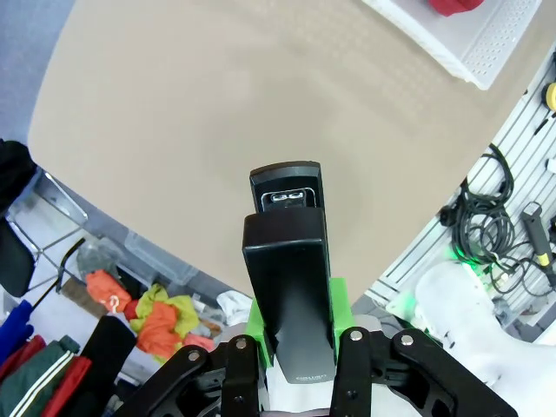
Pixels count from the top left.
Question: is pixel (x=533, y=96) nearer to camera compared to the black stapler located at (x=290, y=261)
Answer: No.

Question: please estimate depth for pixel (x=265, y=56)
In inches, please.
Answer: 13.4

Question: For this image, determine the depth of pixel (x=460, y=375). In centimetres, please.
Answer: 7.6

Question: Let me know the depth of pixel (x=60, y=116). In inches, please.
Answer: 14.6

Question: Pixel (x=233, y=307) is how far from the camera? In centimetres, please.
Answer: 148.1

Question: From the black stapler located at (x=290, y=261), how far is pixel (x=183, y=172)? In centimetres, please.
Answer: 33.6

